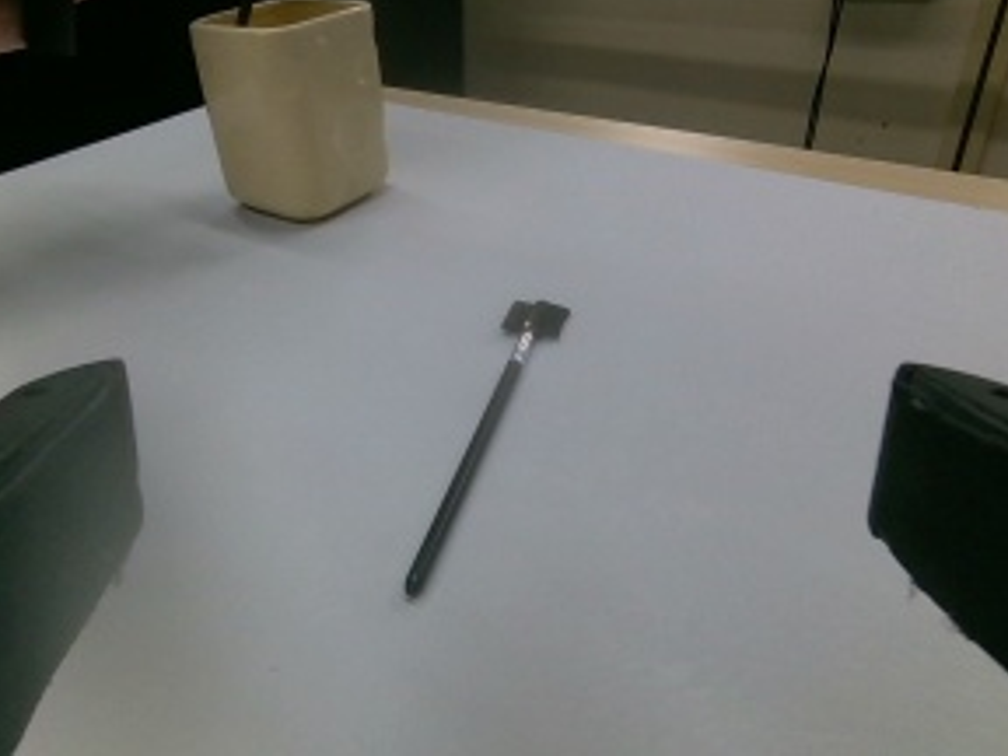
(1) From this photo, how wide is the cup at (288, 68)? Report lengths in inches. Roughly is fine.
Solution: 4 in, roughly.
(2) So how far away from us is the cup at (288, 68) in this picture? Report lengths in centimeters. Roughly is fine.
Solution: I'd estimate 39 cm.
